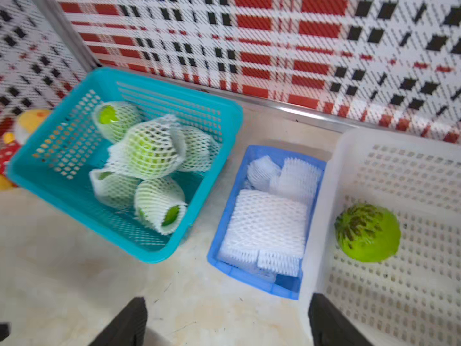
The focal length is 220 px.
<question>Straight-line distance, gripper fingertips to the blue tray seen at (273, 287), in cm?</question>
<answer>About 20.0 centimetres</answer>
